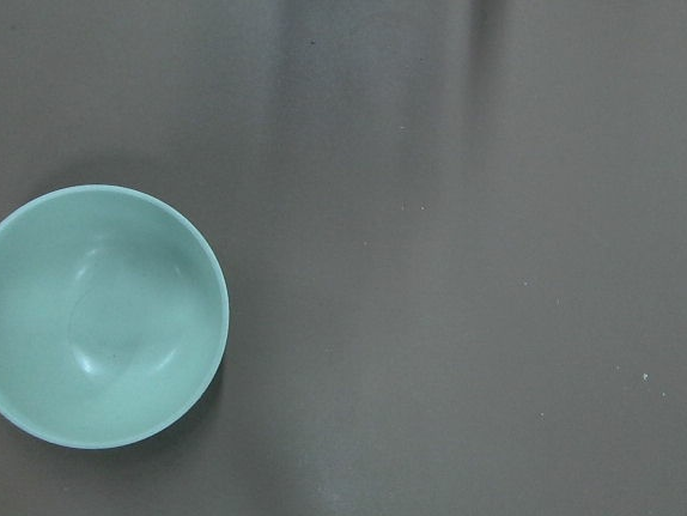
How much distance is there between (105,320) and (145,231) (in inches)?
2.42

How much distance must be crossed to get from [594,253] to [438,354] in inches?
4.79

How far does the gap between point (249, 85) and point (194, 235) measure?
0.365 feet

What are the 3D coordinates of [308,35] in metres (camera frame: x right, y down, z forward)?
(-0.022, -0.141, 0.347)

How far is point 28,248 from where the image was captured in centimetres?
29.8

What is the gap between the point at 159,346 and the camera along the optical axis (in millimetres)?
333

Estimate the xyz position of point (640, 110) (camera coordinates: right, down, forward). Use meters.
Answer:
(0.196, -0.097, 0.365)

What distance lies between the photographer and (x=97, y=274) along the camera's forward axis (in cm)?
33.0

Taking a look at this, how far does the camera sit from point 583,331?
1.185ft

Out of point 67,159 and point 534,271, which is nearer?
point 67,159

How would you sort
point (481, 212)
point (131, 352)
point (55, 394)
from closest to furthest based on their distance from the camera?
point (55, 394), point (131, 352), point (481, 212)

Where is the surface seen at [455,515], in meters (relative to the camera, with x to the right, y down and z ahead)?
(0.071, 0.163, 0.354)

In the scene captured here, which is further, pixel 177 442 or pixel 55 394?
pixel 177 442

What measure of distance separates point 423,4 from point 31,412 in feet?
1.089

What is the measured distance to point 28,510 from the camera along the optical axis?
0.331 meters

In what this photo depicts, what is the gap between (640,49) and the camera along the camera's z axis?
365 millimetres

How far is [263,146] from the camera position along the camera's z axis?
0.344 meters

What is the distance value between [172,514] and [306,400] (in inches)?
4.17

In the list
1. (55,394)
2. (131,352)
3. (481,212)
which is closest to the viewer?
(55,394)

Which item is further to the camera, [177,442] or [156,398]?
[177,442]

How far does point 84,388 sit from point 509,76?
1.067ft

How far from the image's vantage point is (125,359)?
332mm

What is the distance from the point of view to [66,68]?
0.334 metres
